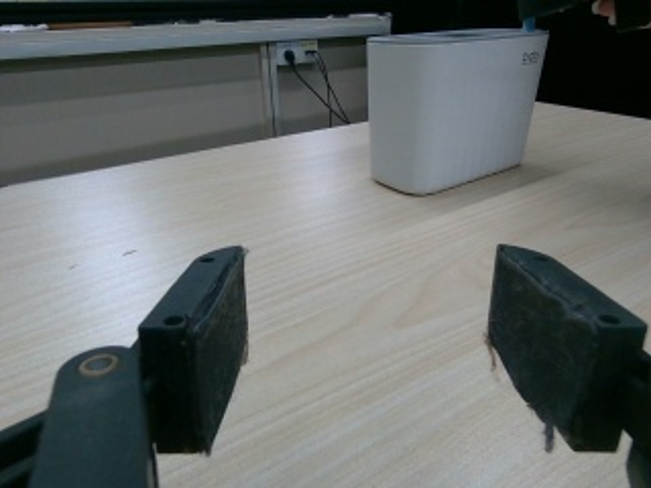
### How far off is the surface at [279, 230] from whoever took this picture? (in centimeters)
30.0 centimeters

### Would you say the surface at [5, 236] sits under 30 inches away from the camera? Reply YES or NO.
YES

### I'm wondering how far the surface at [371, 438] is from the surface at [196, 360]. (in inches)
4.1 inches

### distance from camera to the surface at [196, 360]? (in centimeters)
6.9 centimeters

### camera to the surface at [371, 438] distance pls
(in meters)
0.154 meters

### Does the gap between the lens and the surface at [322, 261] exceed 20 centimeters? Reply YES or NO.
YES

